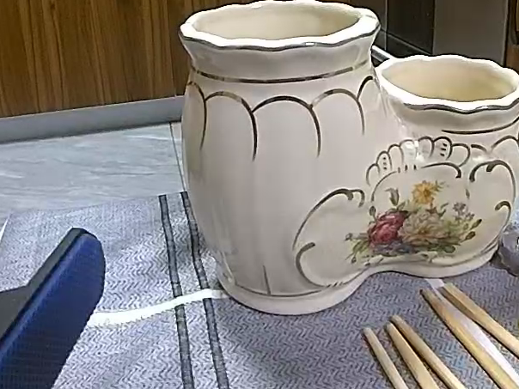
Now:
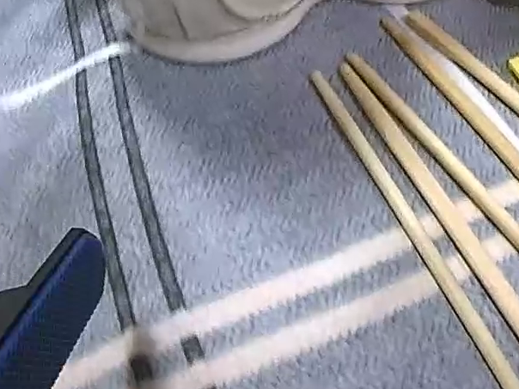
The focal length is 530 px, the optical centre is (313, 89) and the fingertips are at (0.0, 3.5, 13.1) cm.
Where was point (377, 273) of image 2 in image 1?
out of view
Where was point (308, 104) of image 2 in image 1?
[359, 351]
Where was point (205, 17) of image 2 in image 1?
[287, 282]
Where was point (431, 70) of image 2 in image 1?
[457, 329]
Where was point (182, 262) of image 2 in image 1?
out of view
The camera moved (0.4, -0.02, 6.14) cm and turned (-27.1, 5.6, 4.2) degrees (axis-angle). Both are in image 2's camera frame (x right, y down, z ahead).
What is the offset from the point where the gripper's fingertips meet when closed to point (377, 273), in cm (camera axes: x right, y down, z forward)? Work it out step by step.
Same point in image 1: out of view, so can't triangulate
Estimated depth ~ 13.7 cm
Right of the camera ~ 1.7 cm
Down from the camera ~ 5.0 cm
Offset = (right, down, depth) - fingertips = (1.7, 5.0, 13.7) - (0.0, 3.5, 13.1) = (1.7, 1.5, 0.6) cm
Between the fingers? maybe
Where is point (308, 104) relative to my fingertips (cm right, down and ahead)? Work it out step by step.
Same point in image 1: (359, 351)
Lens distortion: too large to triangulate
Estimated depth ~ 18.0 cm
Right of the camera = (x - centre x) * depth / focal length = (308 - 313) * 18.0 / 530 = -0.2 cm
Down from the camera = (y - centre y) * depth / focal length = (104 - 89) * 18.0 / 530 = 0.5 cm
Offset = (right, down, depth) - fingertips = (-0.2, 0.5, 18.0) - (0.0, 3.5, 13.1) = (-0.2, -3.0, 4.9) cm
Between the fingers? no
